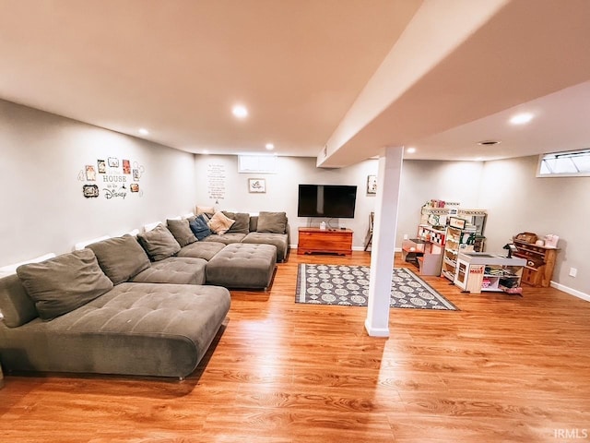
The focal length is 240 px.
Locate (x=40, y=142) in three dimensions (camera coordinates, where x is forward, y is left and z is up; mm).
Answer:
(2367, 2484, 768)

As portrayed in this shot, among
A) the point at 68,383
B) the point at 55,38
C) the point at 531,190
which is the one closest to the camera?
the point at 55,38

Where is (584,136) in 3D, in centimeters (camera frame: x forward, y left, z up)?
(270, -322, 95)

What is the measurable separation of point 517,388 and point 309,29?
2894 millimetres

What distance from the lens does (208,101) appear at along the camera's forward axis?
6.47ft

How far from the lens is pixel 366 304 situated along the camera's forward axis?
322cm

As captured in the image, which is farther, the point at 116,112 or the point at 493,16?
the point at 116,112

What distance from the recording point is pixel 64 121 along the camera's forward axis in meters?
2.60

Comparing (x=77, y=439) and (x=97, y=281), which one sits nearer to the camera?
(x=77, y=439)

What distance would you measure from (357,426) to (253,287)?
2.19m

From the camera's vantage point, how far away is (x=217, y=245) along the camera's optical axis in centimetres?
431

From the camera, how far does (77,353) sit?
1816 mm

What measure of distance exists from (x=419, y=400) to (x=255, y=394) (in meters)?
1.22

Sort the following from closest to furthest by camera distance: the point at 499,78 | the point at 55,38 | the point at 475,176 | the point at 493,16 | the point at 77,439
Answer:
the point at 493,16, the point at 499,78, the point at 55,38, the point at 77,439, the point at 475,176

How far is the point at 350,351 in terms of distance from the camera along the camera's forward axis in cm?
232

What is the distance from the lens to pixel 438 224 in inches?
189

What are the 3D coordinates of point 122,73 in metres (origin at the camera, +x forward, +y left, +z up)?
(1.49, 1.06, 0.91)

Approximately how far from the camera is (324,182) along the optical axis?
569cm

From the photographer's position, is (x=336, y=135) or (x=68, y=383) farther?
(x=336, y=135)

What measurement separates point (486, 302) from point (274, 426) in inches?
133

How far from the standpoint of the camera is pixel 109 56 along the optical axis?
4.22 ft

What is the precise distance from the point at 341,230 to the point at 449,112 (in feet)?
14.4

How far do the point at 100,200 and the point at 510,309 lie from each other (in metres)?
5.55
